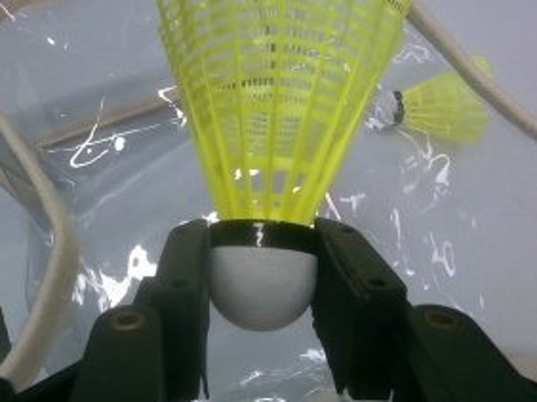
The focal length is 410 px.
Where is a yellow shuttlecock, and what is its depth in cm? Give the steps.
Location: (440, 107)
Edges: (404, 90), (487, 117)
Apparent size = √((487 - 404)² + (117 - 90)²) = 87 px
True size ≈ 6.2 cm
Depth = focal length · true size / apparent size = 410 · 6.2 / 87 = 29.2 cm
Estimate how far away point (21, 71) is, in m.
0.309
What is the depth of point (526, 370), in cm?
30.1
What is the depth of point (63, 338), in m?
0.269
